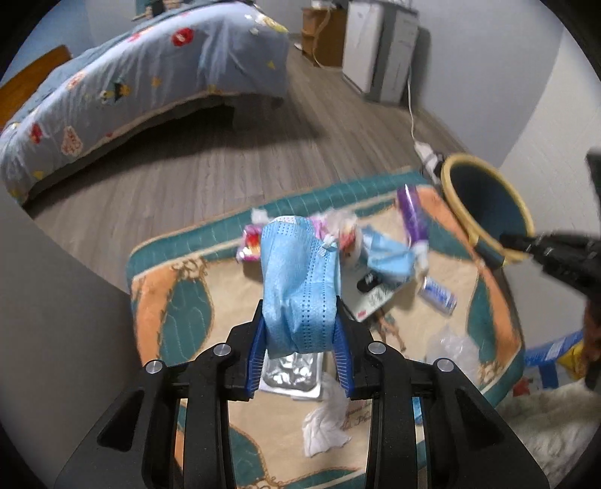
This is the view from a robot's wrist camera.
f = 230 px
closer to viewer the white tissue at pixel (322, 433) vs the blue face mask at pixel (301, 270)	the blue face mask
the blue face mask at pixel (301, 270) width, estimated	4.0 cm
